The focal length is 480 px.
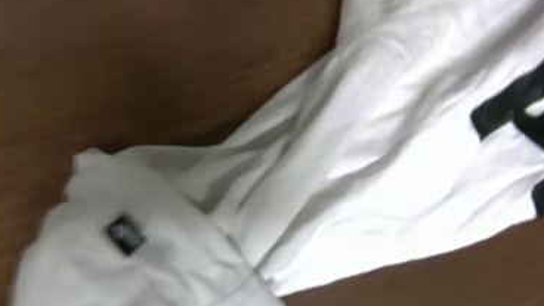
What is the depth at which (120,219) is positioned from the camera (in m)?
0.21

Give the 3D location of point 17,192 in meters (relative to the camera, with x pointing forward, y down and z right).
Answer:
(0.261, 0.023, -0.147)

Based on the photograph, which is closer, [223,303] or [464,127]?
[223,303]

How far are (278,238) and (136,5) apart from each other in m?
0.17

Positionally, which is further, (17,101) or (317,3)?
(317,3)

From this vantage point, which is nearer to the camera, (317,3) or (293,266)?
(293,266)

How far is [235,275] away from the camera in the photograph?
0.722 feet

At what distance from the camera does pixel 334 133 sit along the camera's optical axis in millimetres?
249

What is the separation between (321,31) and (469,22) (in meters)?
0.08

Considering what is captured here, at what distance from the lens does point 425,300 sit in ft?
0.88

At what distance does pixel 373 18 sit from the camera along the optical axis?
276 mm

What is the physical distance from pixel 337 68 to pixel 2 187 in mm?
201

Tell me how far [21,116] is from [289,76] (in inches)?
6.39

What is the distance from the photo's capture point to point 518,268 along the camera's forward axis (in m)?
0.28

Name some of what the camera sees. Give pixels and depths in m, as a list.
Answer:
- small black tag (126, 234): 0.206 m

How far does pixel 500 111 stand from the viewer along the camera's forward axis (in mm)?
272

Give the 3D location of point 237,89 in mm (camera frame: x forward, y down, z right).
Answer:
(290, -38, -21)

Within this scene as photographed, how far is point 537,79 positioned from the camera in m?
0.27
